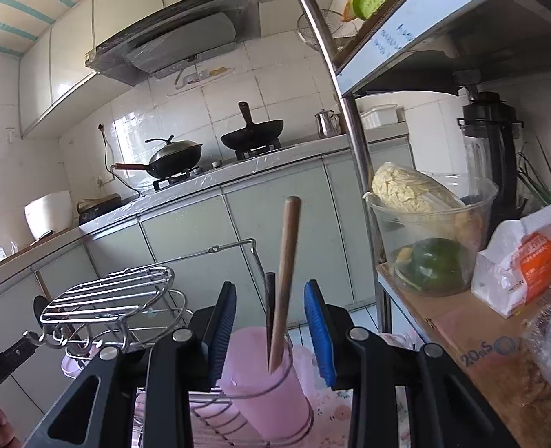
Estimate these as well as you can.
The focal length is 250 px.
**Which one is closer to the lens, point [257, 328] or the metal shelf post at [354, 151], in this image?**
point [257, 328]

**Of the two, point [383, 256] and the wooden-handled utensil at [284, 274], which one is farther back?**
point [383, 256]

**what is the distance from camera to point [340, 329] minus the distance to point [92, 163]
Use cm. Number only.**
-135.0

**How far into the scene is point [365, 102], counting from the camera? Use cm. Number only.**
114.9

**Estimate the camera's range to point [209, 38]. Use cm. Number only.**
110.4

